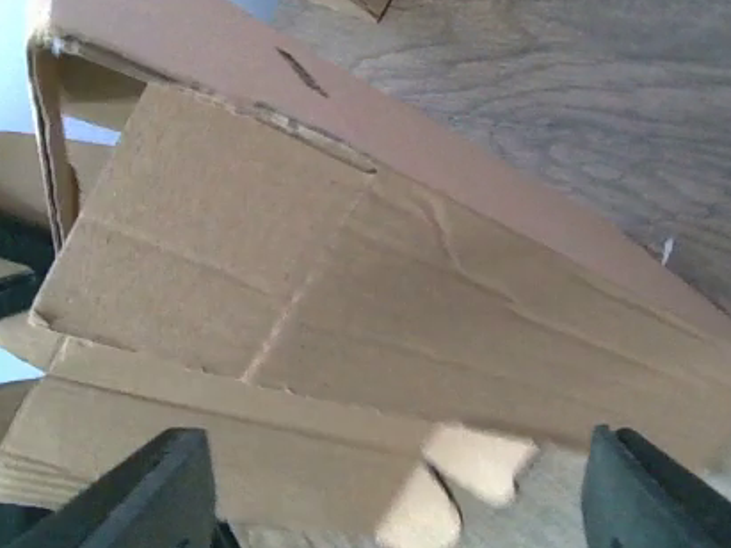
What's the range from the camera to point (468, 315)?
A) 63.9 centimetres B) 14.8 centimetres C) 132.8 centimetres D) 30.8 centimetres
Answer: B)
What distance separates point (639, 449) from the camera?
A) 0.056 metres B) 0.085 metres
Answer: B)
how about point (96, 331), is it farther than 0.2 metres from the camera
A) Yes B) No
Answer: B)
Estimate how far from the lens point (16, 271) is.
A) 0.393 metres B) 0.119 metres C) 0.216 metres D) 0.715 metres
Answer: C)
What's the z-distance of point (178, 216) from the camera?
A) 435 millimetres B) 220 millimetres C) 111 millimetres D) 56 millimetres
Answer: C)
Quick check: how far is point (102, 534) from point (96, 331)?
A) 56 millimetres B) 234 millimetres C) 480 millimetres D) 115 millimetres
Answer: A)
